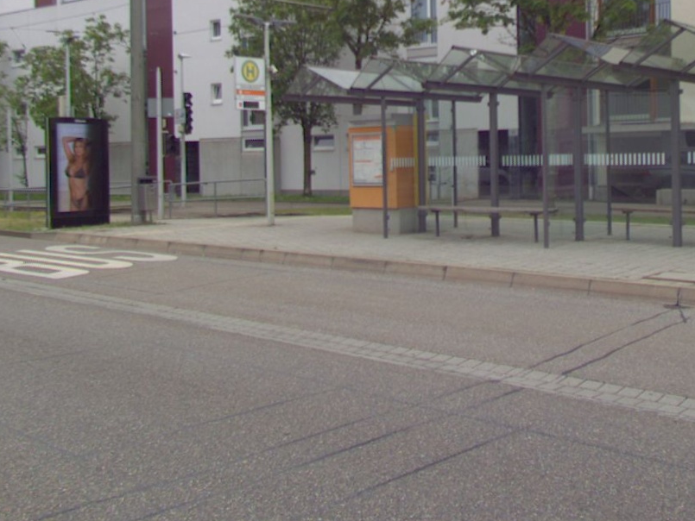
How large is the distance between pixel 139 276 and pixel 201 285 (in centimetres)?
136

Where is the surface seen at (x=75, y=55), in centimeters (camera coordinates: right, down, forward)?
(-1197, -882, 3820)

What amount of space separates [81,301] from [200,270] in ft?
8.29

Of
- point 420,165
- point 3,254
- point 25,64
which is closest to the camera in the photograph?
point 420,165

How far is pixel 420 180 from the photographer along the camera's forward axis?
14.3 metres

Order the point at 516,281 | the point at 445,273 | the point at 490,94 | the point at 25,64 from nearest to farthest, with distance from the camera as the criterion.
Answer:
the point at 516,281, the point at 445,273, the point at 490,94, the point at 25,64

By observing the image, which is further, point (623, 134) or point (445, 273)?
point (623, 134)

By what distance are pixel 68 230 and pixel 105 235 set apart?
259cm

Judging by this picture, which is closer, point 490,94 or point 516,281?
point 516,281

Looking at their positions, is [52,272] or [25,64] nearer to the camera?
[52,272]

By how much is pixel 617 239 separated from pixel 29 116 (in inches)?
1579

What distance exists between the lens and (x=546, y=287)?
9509 millimetres

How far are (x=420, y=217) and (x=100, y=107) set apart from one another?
1105 inches

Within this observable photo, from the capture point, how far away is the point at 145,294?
35.7 ft

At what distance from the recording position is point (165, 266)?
13.2m

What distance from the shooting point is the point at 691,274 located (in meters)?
9.08

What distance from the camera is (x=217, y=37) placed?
3743cm

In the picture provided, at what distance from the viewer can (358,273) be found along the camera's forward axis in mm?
11467

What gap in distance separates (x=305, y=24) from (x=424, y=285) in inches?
900

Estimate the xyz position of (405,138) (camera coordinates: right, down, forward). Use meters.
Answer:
(0.97, -1.99, 14.31)

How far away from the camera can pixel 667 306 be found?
27.6 ft

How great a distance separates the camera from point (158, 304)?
10.1 m

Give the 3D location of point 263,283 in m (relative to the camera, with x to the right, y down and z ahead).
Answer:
(-1.04, 0.27, 11.15)
